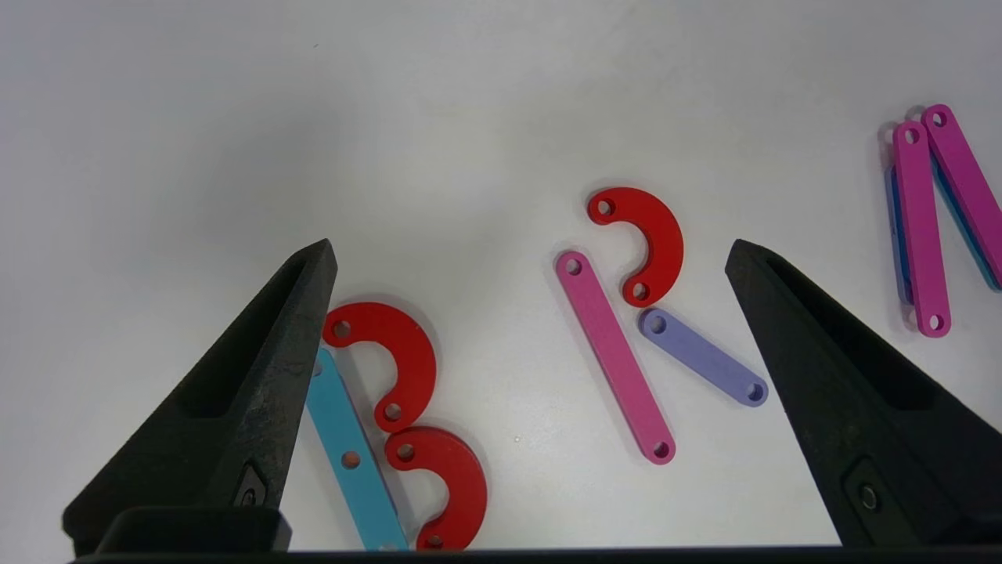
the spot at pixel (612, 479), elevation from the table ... 0.0 cm
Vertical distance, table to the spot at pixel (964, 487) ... 21.8 cm
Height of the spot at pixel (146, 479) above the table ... 20.4 cm
